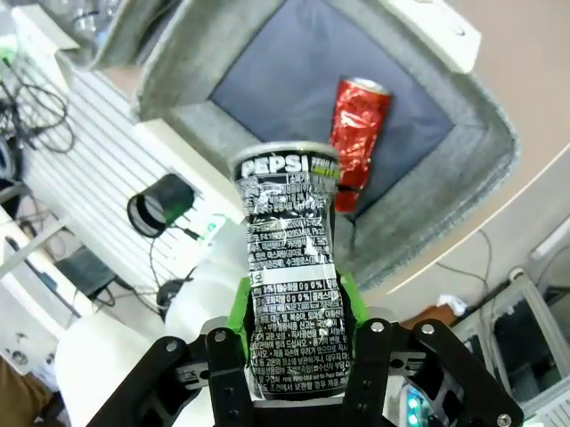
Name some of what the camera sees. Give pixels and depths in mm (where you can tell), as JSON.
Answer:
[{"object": "basket", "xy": [481, 170]}, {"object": "dark printed can", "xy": [289, 258], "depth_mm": 128}, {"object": "red can", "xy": [358, 133], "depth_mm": 305}]

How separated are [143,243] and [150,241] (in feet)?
0.061

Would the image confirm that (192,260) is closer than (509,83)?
No

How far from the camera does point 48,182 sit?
58.3 centimetres

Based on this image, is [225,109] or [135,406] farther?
[225,109]

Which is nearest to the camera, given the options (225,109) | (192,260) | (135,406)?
(135,406)

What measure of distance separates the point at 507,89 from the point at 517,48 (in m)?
0.048

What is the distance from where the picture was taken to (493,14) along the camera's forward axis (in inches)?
8.78

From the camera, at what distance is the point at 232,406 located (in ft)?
0.259

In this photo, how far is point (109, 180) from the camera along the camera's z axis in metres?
0.496

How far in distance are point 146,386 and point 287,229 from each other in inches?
3.10

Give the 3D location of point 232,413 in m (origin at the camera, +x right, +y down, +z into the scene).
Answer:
(-0.013, 0.053, 0.079)

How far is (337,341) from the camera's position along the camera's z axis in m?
0.119

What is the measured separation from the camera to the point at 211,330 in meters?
0.106

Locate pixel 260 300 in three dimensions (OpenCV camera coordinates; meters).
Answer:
(-0.007, 0.031, 0.126)

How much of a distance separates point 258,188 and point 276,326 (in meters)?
0.058

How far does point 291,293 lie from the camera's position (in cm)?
12.5

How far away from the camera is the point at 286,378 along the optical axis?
0.118m
